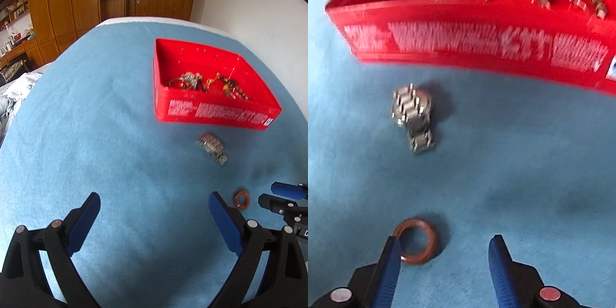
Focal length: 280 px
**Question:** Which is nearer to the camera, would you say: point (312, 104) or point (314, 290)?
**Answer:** point (314, 290)

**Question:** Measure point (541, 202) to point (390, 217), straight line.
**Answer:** approximately 9.3cm

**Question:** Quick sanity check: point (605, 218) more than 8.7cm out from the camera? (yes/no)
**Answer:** yes

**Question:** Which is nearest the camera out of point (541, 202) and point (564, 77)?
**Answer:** point (541, 202)

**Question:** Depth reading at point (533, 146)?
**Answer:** approximately 17.0cm

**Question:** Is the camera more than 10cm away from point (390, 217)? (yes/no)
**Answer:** yes

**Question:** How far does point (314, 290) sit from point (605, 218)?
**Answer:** approximately 19.4cm

